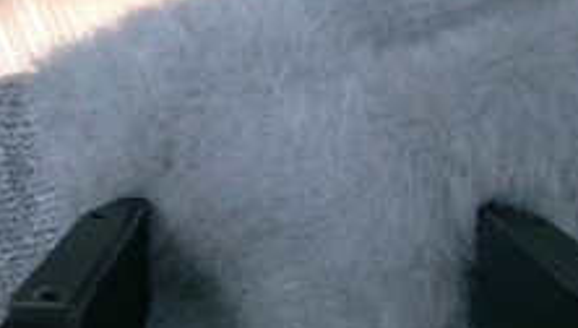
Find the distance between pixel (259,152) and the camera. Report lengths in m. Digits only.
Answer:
0.086
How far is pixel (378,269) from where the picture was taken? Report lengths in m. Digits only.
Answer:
0.087
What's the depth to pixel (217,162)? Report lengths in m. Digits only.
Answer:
0.086
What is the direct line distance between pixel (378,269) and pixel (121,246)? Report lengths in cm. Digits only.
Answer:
3.9
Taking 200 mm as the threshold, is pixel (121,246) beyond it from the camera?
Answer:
no
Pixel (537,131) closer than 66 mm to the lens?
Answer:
no
